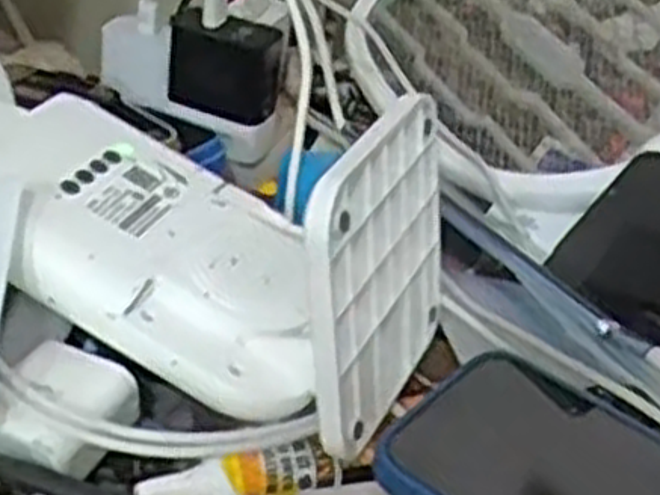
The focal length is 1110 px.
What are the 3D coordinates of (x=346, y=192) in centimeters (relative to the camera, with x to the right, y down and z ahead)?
(0.5, -1.6, 31.8)

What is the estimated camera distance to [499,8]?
0.604 meters

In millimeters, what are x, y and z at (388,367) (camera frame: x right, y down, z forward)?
(20, 41, 376)

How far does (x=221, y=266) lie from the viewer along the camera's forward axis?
37.7 cm

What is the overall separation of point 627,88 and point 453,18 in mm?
110

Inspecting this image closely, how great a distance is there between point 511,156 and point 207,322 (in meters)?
0.215

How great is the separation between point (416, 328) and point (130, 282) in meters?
0.104

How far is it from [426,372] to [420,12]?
10.22 inches

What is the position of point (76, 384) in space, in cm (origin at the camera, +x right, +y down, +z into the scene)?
(-8.4, 4.5, 36.0)

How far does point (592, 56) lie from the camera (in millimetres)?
561

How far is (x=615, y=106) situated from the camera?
534mm

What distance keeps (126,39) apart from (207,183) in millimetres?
169

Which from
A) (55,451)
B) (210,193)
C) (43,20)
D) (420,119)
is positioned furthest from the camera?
(43,20)

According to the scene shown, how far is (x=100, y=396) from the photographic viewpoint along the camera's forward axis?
1.177ft

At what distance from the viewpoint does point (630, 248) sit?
47.0 centimetres

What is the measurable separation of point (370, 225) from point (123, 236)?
0.286 ft

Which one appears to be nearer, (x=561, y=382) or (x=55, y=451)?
(x=55, y=451)

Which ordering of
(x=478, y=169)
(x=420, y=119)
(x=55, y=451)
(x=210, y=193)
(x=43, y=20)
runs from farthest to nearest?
(x=43, y=20) > (x=478, y=169) > (x=210, y=193) > (x=420, y=119) > (x=55, y=451)

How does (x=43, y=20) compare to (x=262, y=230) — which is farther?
(x=43, y=20)

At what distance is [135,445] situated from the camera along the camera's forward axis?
33.7cm

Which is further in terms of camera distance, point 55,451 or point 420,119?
point 420,119

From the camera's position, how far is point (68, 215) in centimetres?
37.2

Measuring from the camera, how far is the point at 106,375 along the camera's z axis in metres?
0.365
